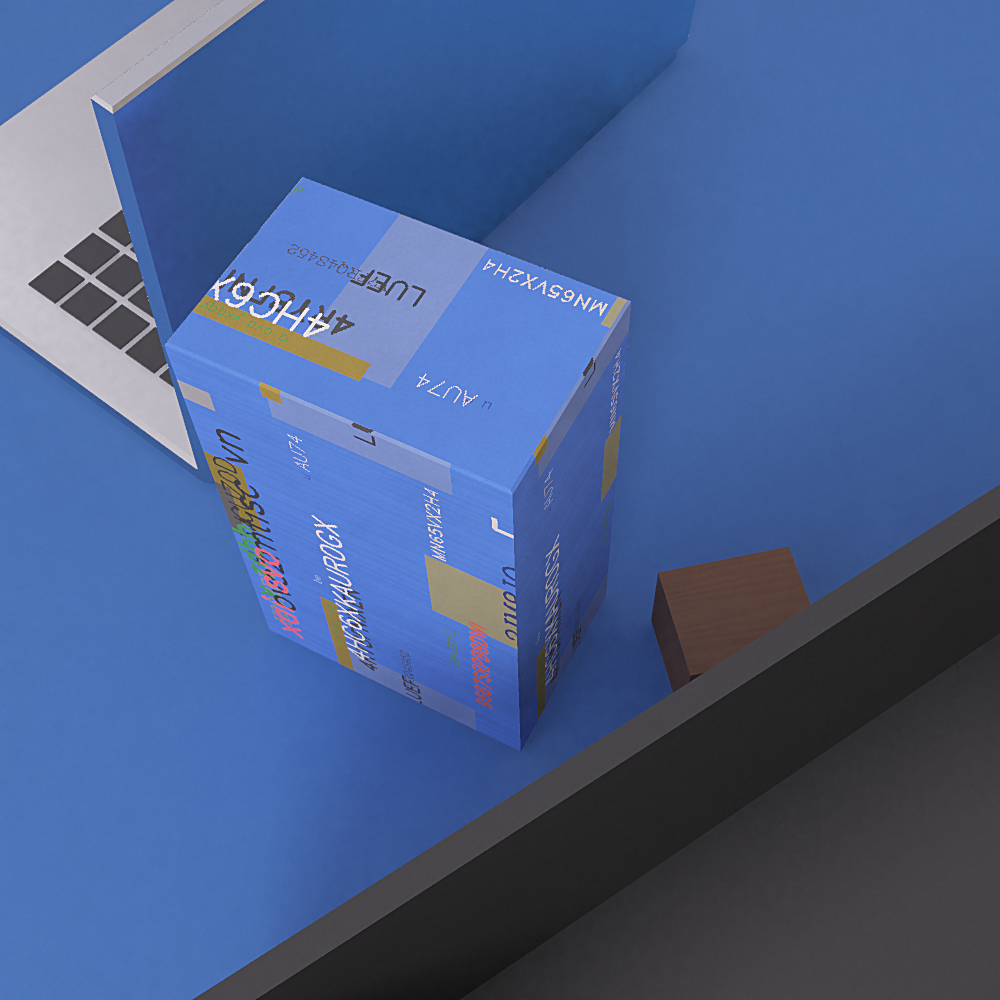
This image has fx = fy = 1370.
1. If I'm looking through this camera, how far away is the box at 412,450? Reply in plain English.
Around 32.4 cm.
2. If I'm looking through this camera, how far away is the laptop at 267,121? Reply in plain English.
Around 39.4 cm.
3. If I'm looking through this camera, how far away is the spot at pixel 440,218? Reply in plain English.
Around 52.4 cm.
